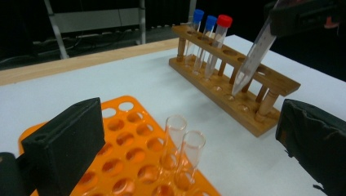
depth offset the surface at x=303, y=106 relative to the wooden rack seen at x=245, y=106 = -217 millimetres
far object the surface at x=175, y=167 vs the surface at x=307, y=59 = the surface at x=307, y=59
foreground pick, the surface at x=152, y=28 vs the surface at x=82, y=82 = the surface at x=82, y=82
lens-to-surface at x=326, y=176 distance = 63 millimetres
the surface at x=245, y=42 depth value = 550 millimetres
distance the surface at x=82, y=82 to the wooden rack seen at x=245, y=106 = 289 millimetres
